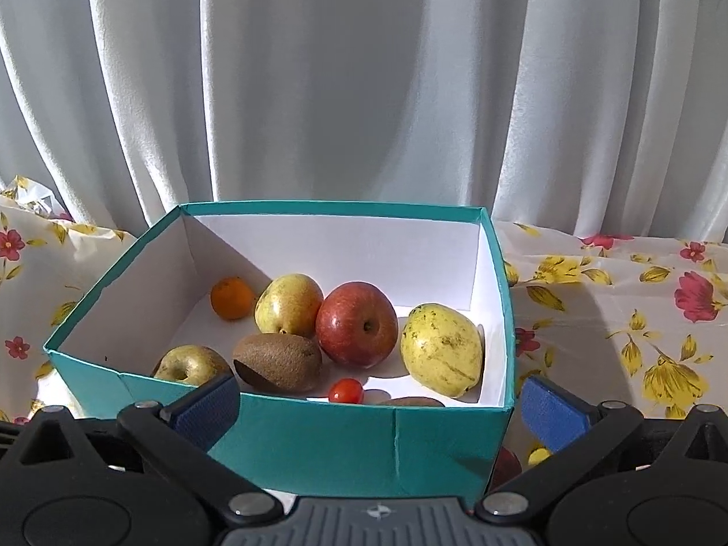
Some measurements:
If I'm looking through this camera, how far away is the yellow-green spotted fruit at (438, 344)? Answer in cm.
30.1
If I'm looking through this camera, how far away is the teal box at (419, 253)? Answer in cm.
37.7
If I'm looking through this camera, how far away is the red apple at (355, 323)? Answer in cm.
32.4
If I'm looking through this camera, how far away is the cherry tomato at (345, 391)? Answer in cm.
30.7
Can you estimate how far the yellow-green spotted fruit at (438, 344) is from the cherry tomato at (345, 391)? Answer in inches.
3.0
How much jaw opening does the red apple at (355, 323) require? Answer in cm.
6.4
